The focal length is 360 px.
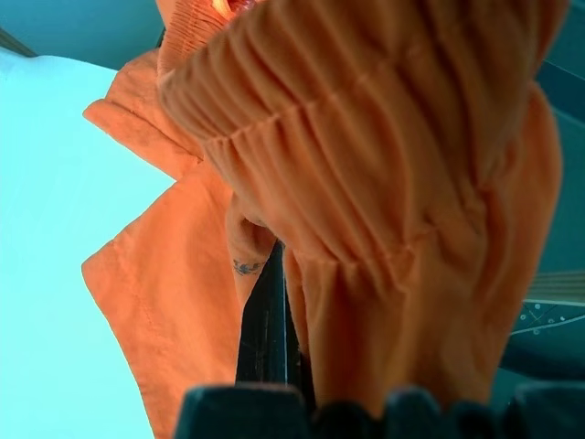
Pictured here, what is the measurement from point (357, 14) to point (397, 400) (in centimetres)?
7.8

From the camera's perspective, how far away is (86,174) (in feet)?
0.973

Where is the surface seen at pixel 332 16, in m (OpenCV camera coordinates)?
(0.010, -0.044, 0.080)

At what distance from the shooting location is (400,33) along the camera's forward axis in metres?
0.080

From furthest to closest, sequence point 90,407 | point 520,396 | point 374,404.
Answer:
1. point 90,407
2. point 374,404
3. point 520,396

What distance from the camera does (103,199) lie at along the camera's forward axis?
0.285 metres

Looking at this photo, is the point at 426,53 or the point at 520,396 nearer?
the point at 520,396

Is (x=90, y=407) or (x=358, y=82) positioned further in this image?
(x=90, y=407)

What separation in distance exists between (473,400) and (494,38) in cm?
7.9

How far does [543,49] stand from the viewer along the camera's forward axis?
0.283 ft

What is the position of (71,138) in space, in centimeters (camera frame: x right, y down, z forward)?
(-18.6, -6.7, 31.0)

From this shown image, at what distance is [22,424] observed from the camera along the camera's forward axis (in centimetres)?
25.9

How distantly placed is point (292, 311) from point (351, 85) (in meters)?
0.050

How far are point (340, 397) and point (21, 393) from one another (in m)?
0.298

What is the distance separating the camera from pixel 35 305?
0.278 m

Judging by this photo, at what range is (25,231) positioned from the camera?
0.297 m

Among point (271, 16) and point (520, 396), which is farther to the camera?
point (271, 16)

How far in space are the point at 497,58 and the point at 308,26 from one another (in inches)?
1.70

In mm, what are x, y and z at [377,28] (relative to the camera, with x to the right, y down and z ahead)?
(20, -42, 80)

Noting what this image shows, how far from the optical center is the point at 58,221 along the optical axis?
29.2 cm

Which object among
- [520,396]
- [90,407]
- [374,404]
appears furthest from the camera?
[90,407]

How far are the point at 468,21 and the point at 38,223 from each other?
33.2 centimetres

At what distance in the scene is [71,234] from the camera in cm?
28.6
